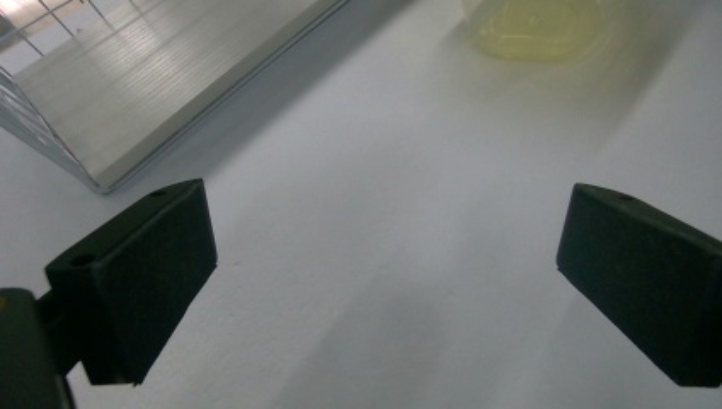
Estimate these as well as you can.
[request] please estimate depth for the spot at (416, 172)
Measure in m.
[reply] About 0.175 metres
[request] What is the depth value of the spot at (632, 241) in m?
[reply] About 0.074 metres
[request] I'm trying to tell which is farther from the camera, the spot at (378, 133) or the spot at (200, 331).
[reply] The spot at (378, 133)
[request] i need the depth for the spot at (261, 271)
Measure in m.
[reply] About 0.162 metres
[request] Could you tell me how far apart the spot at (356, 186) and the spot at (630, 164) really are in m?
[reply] About 0.120 metres
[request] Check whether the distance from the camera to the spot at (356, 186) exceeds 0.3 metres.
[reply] No
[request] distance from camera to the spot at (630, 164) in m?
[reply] About 0.158 metres
